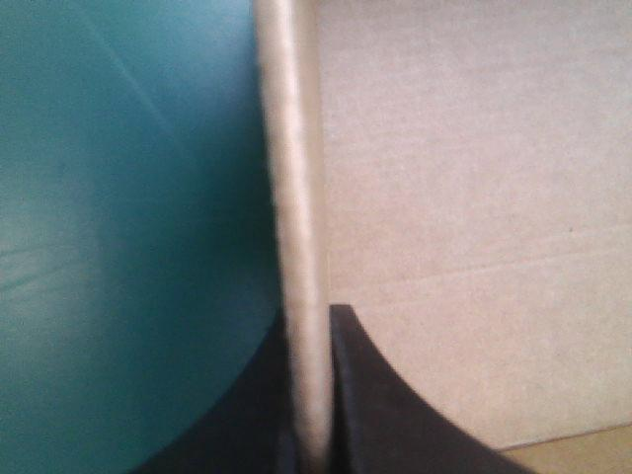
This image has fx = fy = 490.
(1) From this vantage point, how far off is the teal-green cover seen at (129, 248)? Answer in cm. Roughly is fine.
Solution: 17 centimeters, roughly.
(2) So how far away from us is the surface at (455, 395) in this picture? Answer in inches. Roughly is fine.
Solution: 8 inches.
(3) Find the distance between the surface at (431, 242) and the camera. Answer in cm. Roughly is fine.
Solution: I'd say 18 centimeters.
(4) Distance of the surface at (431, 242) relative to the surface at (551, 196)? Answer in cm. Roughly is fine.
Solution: About 5 centimeters, straight-line.
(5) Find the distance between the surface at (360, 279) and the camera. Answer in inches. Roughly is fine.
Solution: 7 inches, roughly.
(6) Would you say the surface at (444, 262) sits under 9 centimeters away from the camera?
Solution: no
